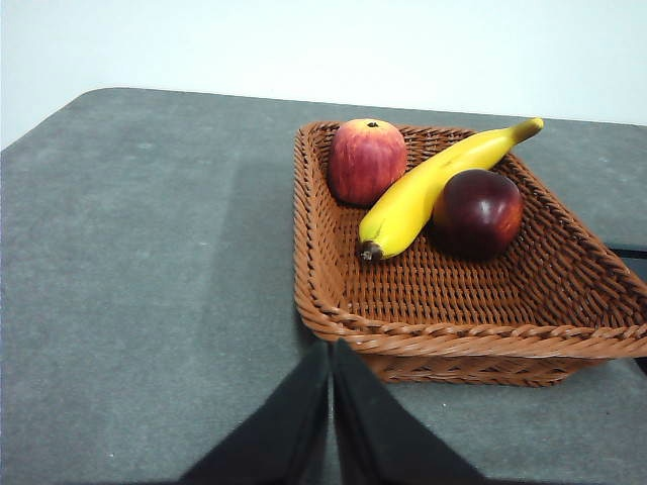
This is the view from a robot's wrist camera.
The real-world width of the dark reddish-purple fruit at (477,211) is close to 64 millimeters.
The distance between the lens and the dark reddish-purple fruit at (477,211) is 328 millimeters.
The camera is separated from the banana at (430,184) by 370 millimeters.
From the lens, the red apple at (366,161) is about 381 millimeters away.
